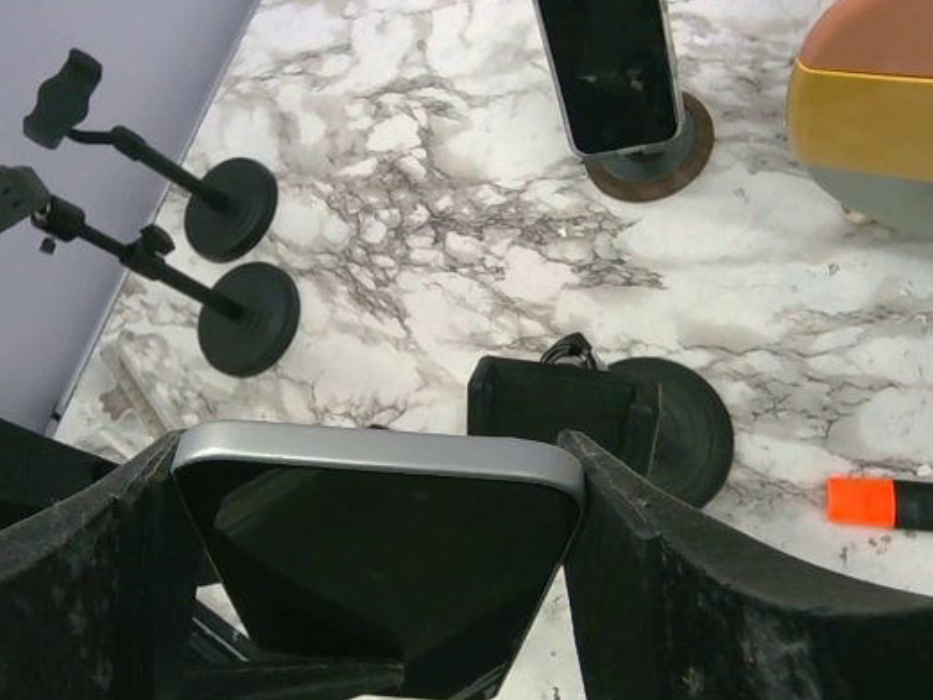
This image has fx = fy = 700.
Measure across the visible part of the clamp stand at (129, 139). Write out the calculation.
Actual size ≈ 22.5 cm
Edges: (45, 82), (264, 232)
Apparent size = √((264 − 45)² + (232 − 82)²) = 265 px
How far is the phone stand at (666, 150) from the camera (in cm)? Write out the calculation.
Actual size ≈ 8.9 cm
Edges: (606, 194), (710, 120)
Apparent size = √((710 − 606)² + (194 − 120)²) = 128 px
Depth = focal length × actual size / apparent size = 700 × 8.9 / 128 = 48.7 cm
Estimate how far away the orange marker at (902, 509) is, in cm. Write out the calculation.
Actual size ≈ 2.6 cm
Edges: (901, 527), (904, 480)
Apparent size = √((904 − 901)² + (527 − 480)²) = 47 px
Depth = focal length × actual size / apparent size = 700 × 2.6 / 47 = 38.7 cm
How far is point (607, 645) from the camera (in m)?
0.107
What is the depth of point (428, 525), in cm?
13.1
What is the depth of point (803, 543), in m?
0.415
